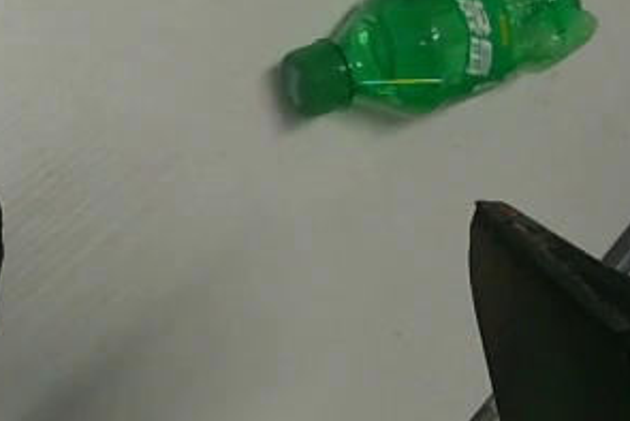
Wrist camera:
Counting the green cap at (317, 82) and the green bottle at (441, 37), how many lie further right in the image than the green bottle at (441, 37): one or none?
none
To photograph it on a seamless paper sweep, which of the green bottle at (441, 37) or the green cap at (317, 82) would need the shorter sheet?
the green cap
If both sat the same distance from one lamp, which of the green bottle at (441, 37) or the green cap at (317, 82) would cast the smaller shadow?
the green cap
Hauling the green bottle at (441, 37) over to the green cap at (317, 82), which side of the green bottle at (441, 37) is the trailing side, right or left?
right
